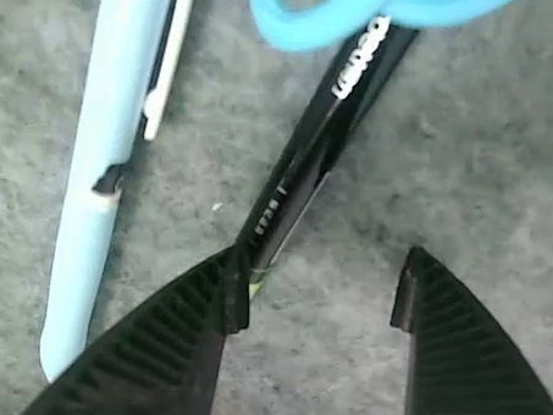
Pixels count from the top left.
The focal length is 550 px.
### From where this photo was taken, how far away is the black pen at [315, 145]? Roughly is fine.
12 centimeters

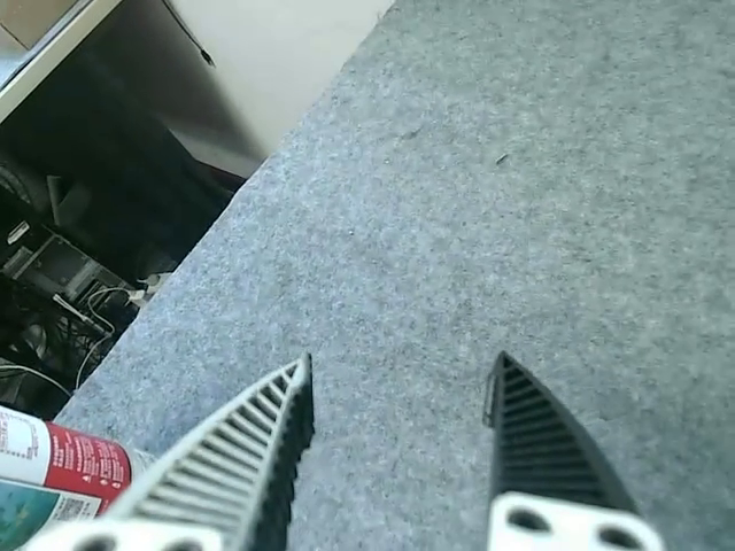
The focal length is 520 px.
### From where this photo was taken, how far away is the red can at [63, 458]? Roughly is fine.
21 centimeters

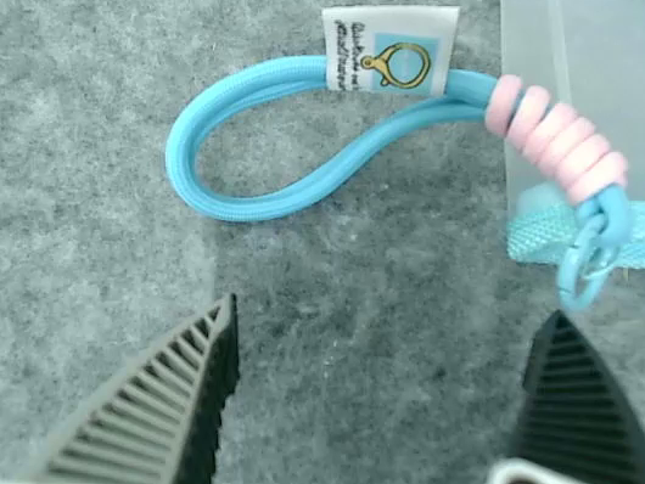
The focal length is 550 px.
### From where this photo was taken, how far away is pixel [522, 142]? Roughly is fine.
12 centimeters

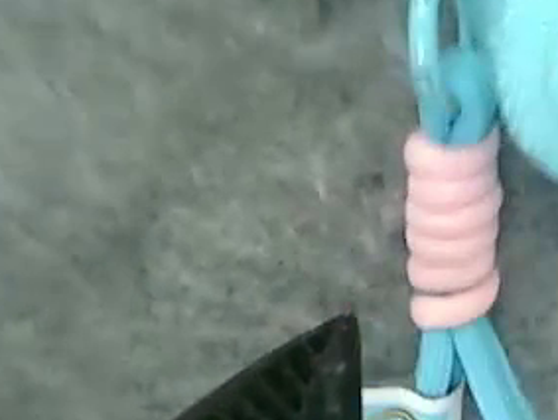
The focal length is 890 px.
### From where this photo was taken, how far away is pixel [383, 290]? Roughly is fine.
16 centimeters

